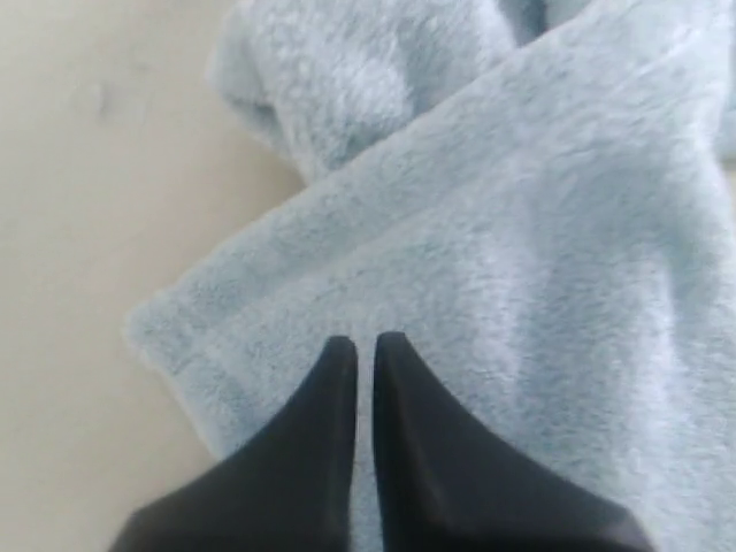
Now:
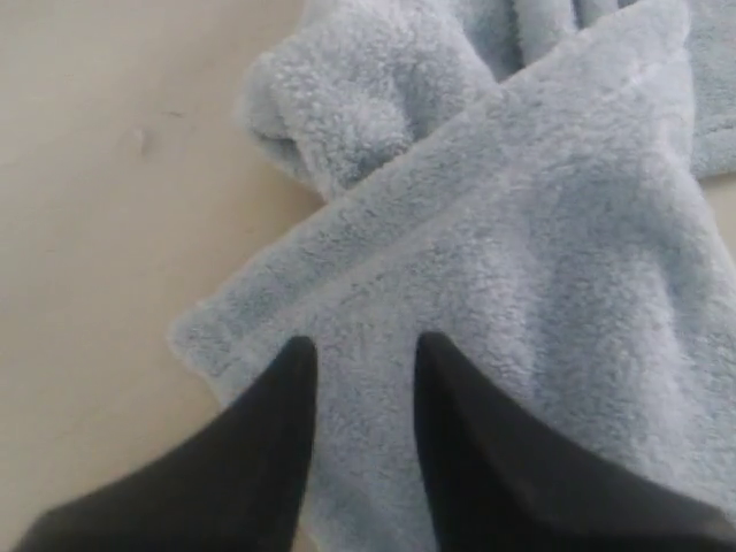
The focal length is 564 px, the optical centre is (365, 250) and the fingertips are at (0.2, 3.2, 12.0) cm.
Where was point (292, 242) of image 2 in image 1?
[266, 228]
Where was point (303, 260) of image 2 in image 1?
[277, 250]
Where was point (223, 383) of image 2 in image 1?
[182, 381]
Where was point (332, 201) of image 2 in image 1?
[314, 184]
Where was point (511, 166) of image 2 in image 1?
[523, 150]
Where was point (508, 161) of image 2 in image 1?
[521, 144]
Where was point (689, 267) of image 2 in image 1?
[699, 269]
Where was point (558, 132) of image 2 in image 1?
[581, 111]
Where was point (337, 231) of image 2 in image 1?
[317, 219]
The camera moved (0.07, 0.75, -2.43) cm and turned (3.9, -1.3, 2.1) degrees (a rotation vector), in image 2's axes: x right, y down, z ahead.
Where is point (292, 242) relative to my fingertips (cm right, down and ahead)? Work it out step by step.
Same point in image 1: (266, 228)
Lens distortion: small
Without the rotation = (266, 228) rotated by (-3.9, 1.3, -2.1) degrees = (279, 270)
Parallax in y = 270 - 242 = 28 px
Pixels from centre = 270 - 250 = 20 px
Depth = (focal length · move down - pixels from centre · move ahead) / parallax = (564 · 0.75 - 20 · (-2.43)) / 28 = (423 - (-48.6)) / 28 = 471.6 / 28 = 16.8 cm
Right of the camera = (x - centre x) · depth / focal length = (292 - 365) · 16.8 / 564 = -2.2 cm
Down from the camera = (y - centre y) · depth / focal length = (242 - 250) · 16.8 / 564 = -0.2 cm
From the fingertips = (right, down, depth) - fingertips = (-2.2, -0.2, 16.8) - (0.2, 3.2, 12.0) = (-2.4, -3.4, 4.8) cm
Would closing now pinch that exact spot? no
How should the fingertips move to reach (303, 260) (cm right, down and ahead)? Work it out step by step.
Same point in image 1: (277, 250)
Lens distortion: small
Without the rotation = (277, 250) rotated by (-3.9, 1.3, -2.1) degrees = (291, 291)
Parallax in y = 291 - 260 = 31 px
Pixels from centre = 291 - 250 = 41 px
Depth = (focal length · move down - pixels from centre · move ahead) / parallax = (564 · 0.75 - 41 · (-2.43)) / 31 = (423 - (-99.63)) / 31 = 522.63 / 31 = 16.9 cm
Right of the camera = (x - centre x) · depth / focal length = (303 - 365) · 16.9 / 564 = -1.9 cm
Down from the camera = (y - centre y) · depth / focal length = (260 - 250) · 16.9 / 564 = 0.3 cm
From the fingertips = (right, down, depth) - fingertips = (-1.9, 0.3, 16.9) - (0.2, 3.2, 12.0) = (-2.1, -2.9, 4.9) cm
Would closing now pinch that exact spot? no
